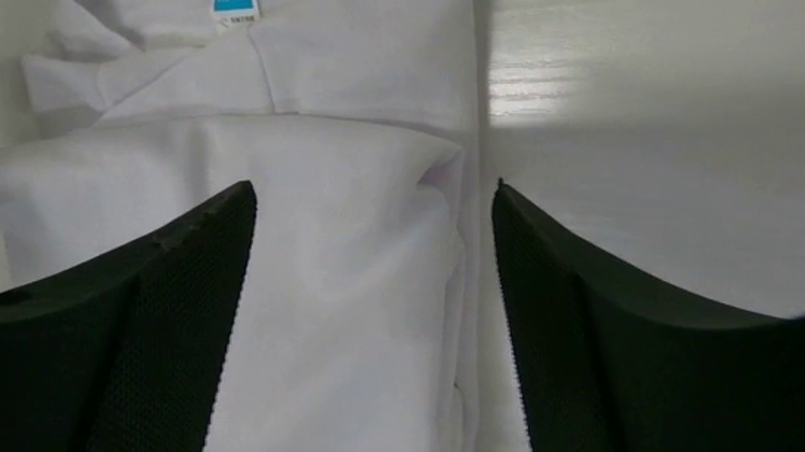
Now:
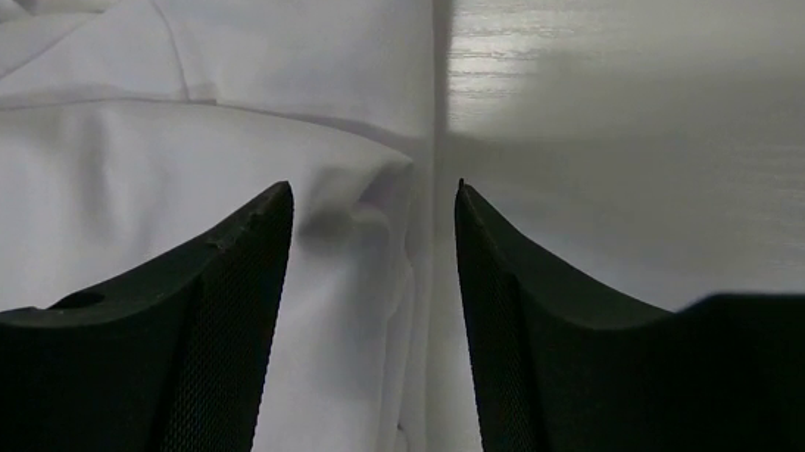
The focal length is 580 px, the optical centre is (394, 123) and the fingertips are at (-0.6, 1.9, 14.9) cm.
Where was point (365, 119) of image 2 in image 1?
[423, 120]
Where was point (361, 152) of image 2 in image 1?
[419, 145]
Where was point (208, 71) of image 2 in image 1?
[291, 89]
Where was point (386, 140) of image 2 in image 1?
[441, 135]
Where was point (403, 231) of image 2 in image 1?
[456, 207]
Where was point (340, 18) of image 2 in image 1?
[401, 40]
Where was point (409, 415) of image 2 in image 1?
[464, 373]
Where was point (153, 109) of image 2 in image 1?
[245, 121]
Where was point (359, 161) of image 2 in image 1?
[418, 152]
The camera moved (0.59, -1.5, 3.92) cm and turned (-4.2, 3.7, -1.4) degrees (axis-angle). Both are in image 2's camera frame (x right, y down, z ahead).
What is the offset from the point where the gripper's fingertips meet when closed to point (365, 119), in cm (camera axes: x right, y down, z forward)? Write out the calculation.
Same point in image 1: (423, 120)
Lens distortion: small
With the camera's turn undone = (423, 120) rotated by (4.2, -3.7, 1.4) degrees = (386, 78)
Disparity in y = 78 − 119 = -41 px
Pixels from centre = 78 − 123 = -45 px
Depth = (focal length × move down − pixels from centre × move ahead) / disparity = (580 × (-1.5) − (-45) × 3.92) / (-41) = (-870 − (-176.4)) / (-41) = -693.6 / (-41) = 16.9 cm
Right of the camera = (x − centre x) × depth / focal length = (365 − 394) × 16.9 / 580 = -0.8 cm
Down from the camera = (y − centre y) × depth / focal length = (119 − 123) × 16.9 / 580 = -0.1 cm
Offset = (right, down, depth) − fingertips = (-0.8, -0.1, 16.9) − (-0.6, 1.9, 14.9) = (-0.2, -2.0, 2.0) cm
Would closing now pinch that exact spot? no
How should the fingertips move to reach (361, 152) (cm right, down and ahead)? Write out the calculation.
Same point in image 1: (419, 145)
Lens distortion: small
With the camera's turn undone = (419, 145) rotated by (4.2, -3.7, 1.4) degrees = (381, 103)
Disparity in y = 103 − 152 = -49 px
Pixels from centre = 103 − 123 = -20 px
Depth = (focal length × move down − pixels from centre × move ahead) / disparity = (580 × (-1.5) − (-20) × 3.92) / (-49) = (-870 − (-78.4)) / (-49) = -791.6 / (-49) = 16.2 cm
Right of the camera = (x − centre x) × depth / focal length = (361 − 394) × 16.2 / 580 = -0.9 cm
Down from the camera = (y − centre y) × depth / focal length = (152 − 123) × 16.2 / 580 = 0.8 cm
Offset = (right, down, depth) − fingertips = (-0.9, 0.8, 16.2) − (-0.6, 1.9, 14.9) = (-0.3, -1.1, 1.3) cm
Would closing now pinch that exact spot? no
